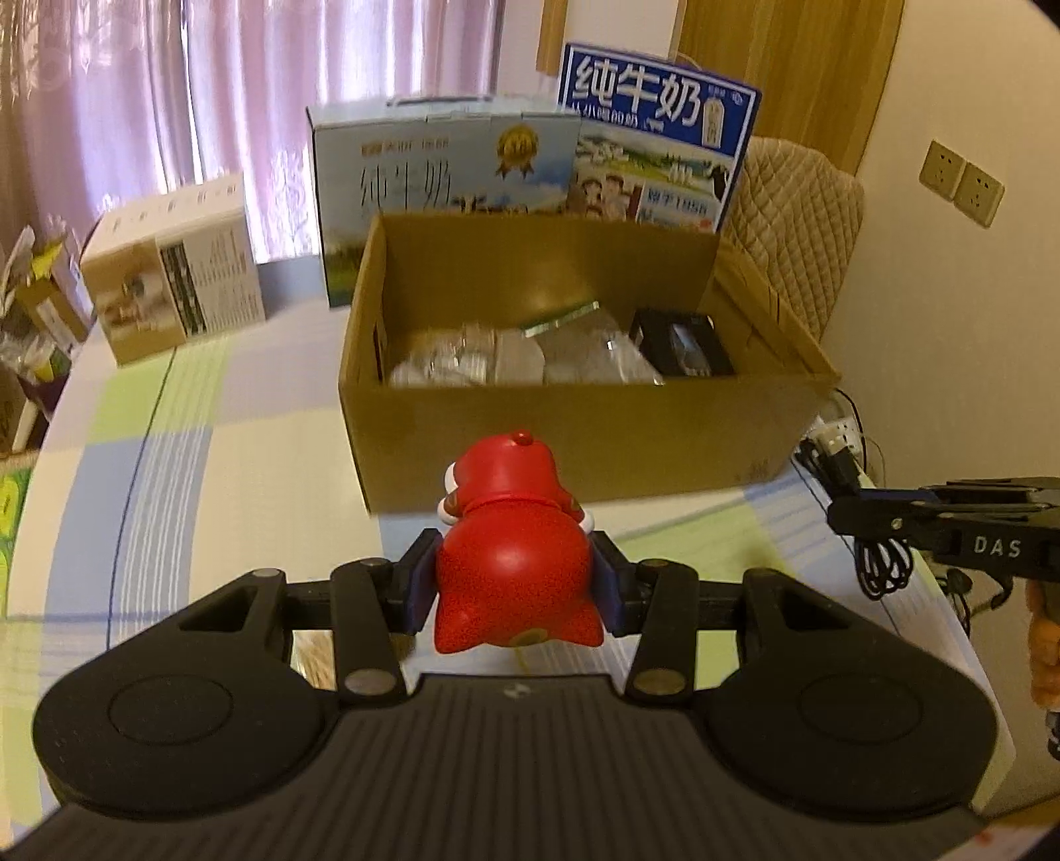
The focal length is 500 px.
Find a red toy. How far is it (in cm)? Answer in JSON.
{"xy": [513, 566], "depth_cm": 11.8}
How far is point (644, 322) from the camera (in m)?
0.453
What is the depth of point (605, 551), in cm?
12.4
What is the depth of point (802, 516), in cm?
37.0
